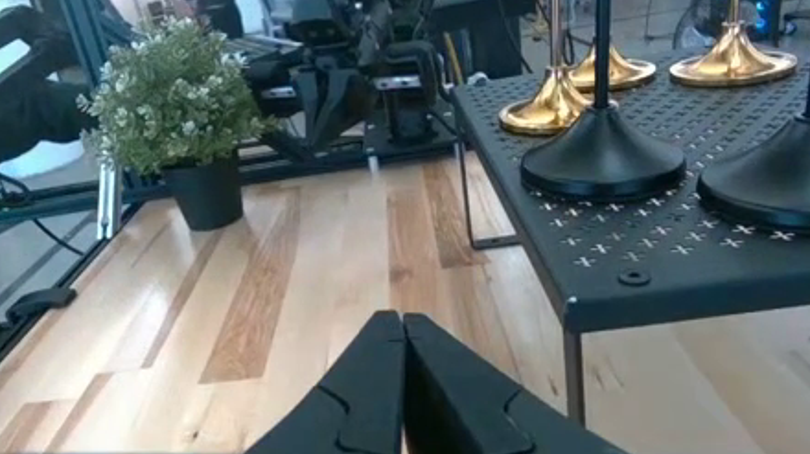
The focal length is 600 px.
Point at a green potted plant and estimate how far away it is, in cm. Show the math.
Position in the image: (170, 103)
Opposite edges: (145, 173), (233, 55)
Apparent size = sqrt((233 - 145)^2 + (173 - 55)^2) = 147 px
Physical size: about 14.8 cm
Depth = focal length * physical size / apparent size = 600 * 14.8 / 147 = 60.4 cm
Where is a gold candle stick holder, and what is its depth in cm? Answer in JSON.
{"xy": [739, 65], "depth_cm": 35.6}
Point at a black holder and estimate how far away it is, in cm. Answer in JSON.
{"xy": [809, 184], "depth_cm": 19.9}
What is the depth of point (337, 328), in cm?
45.0
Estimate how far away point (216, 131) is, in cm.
58.8
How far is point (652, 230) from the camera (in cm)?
21.9
